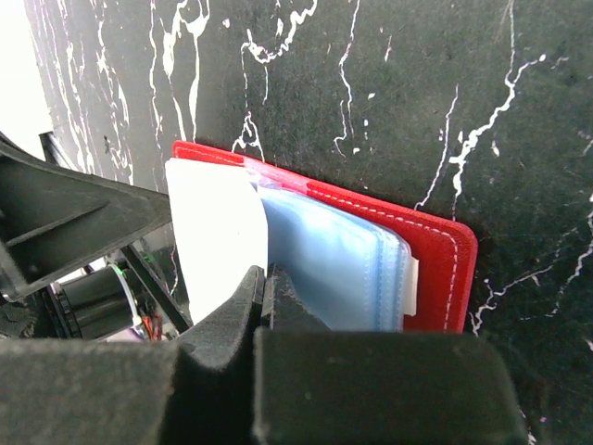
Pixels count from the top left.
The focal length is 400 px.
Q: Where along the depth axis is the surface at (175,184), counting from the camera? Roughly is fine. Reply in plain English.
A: The camera is separated from the surface at (175,184) by 0.20 m.
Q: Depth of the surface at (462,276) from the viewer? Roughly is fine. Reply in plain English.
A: The surface at (462,276) sits 0.10 m from the camera.
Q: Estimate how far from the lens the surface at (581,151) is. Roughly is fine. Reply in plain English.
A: Looking through the camera, the surface at (581,151) is about 0.08 m away.
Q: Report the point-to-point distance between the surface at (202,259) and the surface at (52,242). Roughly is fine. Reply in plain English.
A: Going straight from the surface at (202,259) to the surface at (52,242) covers 0.07 m.
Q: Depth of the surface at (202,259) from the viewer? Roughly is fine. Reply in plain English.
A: The estimated depth of the surface at (202,259) from the camera is 0.20 m.
